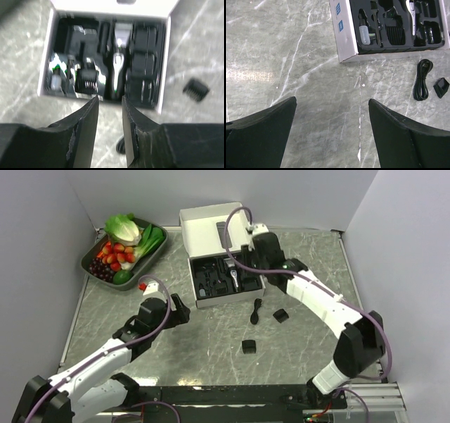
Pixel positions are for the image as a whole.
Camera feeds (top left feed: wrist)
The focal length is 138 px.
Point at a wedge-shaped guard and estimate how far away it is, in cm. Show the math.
Position in the image: (196, 90)
Opposite edges: (187, 83), (205, 96)
Size in the image = sqrt((205 - 187)^2 + (96 - 83)^2) = 22 px
True size: about 5.0 cm
Distance from the camera = focal length * true size / size in the image = 138 * 5.0 / 22 = 31.4 cm
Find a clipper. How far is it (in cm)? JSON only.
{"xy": [119, 66], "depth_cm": 30.5}
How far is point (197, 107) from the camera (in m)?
0.328
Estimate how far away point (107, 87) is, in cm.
30.3
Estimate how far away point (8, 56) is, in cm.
39.2
